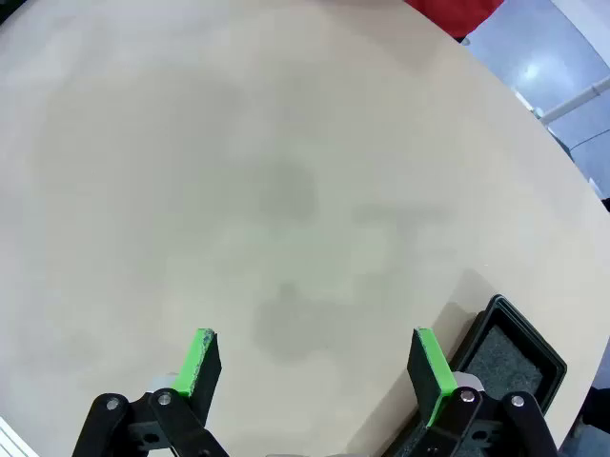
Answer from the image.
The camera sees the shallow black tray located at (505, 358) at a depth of 26.2 cm.
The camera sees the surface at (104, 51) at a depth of 25.6 cm.
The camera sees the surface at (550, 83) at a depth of 132.8 cm.
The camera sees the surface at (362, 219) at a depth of 27.3 cm.
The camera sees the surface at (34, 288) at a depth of 21.8 cm.
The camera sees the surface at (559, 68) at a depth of 137.7 cm.
